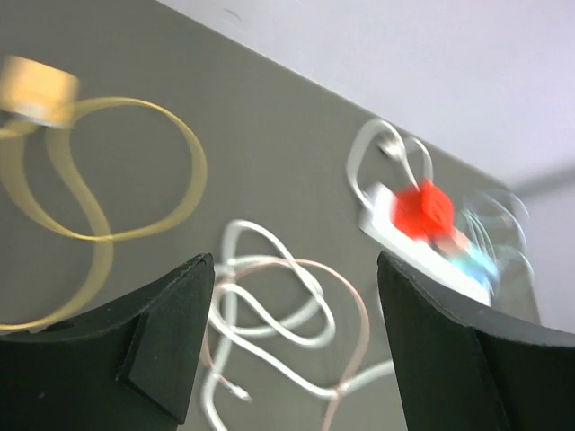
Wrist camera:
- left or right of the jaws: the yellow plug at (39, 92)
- For the yellow plug at (39, 92), it's left.
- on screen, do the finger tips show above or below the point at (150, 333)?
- The finger tips appear above the point at (150, 333) in the photo.
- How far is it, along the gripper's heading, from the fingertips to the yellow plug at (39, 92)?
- Looks like 18.4 cm.
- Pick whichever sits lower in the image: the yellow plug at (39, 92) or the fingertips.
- The fingertips are lower in the image.
